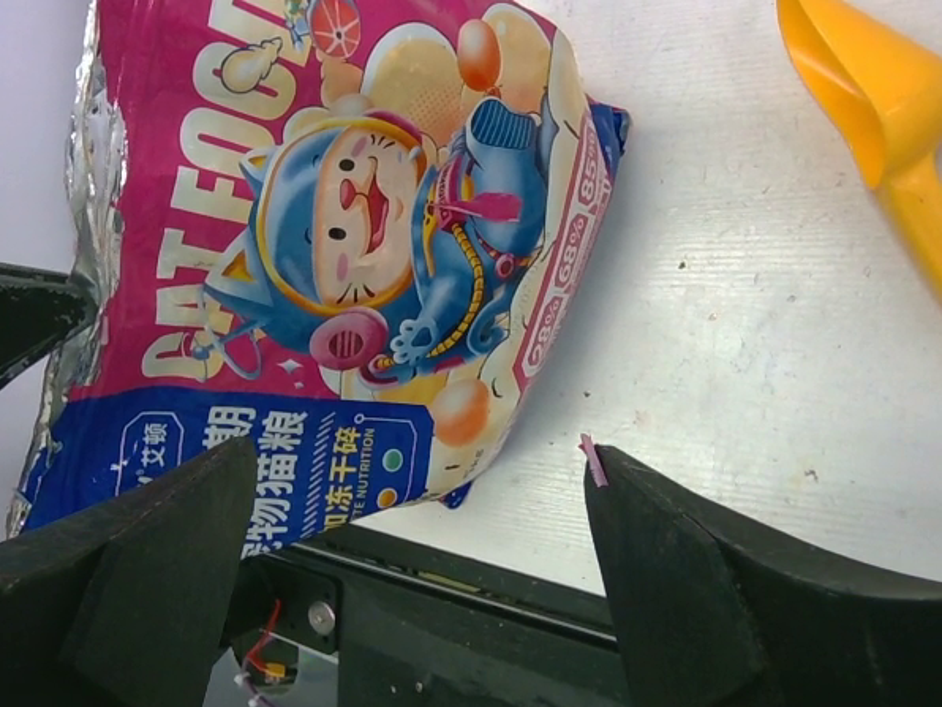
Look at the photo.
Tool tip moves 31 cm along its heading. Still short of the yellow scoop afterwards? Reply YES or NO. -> NO
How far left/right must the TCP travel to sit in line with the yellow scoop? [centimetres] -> 20.5 cm right
